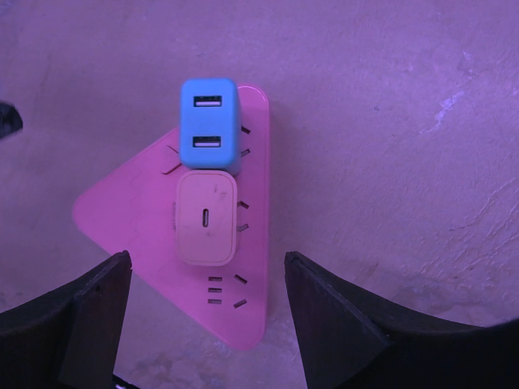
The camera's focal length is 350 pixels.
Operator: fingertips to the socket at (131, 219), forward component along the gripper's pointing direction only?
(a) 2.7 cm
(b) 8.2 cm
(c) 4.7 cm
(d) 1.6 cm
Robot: (c) 4.7 cm
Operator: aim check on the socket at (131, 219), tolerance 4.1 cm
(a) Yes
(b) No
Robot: (b) No
